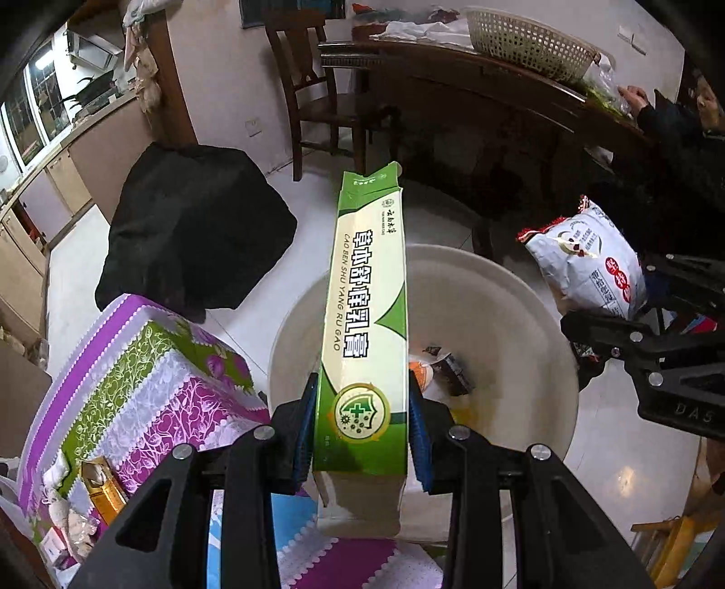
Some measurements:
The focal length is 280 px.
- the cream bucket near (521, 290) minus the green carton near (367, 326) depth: 11.7 centimetres
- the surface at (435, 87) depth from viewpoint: 51.6 centimetres
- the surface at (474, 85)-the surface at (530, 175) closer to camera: the surface at (474, 85)
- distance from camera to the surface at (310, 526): 17.4 centimetres
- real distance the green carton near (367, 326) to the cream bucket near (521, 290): 18.6 centimetres
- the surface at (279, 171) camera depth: 141.7 centimetres
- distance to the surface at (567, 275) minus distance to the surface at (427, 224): -101.4 centimetres
